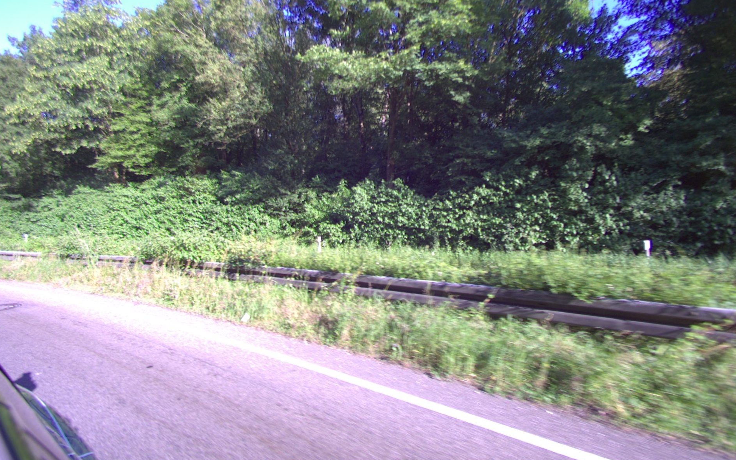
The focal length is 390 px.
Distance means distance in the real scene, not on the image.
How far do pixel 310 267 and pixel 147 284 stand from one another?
4449mm

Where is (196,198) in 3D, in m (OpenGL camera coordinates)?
(-12.45, 2.21, -27.94)

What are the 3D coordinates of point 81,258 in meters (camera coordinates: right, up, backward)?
(-8.35, -0.82, -11.18)

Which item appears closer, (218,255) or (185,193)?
(218,255)

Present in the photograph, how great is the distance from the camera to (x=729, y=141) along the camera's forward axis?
1229 cm

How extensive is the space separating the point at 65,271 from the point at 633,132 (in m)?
19.4

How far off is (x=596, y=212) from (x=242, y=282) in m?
11.5

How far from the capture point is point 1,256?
41.6ft

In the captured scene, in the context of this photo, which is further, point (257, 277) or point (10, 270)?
point (10, 270)

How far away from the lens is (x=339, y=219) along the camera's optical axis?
20.9 meters

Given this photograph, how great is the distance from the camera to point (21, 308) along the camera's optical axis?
7183mm

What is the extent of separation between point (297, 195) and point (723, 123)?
1936 centimetres

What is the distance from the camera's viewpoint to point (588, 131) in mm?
13215

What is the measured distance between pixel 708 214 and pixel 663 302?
36.7ft

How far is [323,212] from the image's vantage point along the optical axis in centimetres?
2286

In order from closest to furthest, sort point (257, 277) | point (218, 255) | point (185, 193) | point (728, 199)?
1. point (257, 277)
2. point (218, 255)
3. point (728, 199)
4. point (185, 193)

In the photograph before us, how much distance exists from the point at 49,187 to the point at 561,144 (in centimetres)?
4900

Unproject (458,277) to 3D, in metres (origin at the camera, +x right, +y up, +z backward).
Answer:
(1.12, -0.57, -4.82)

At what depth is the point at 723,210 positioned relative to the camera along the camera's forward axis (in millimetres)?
11449

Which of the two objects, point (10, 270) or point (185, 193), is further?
point (185, 193)

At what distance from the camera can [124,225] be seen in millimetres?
29804

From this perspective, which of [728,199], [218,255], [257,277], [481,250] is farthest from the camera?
[481,250]

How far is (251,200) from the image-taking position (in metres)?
24.3
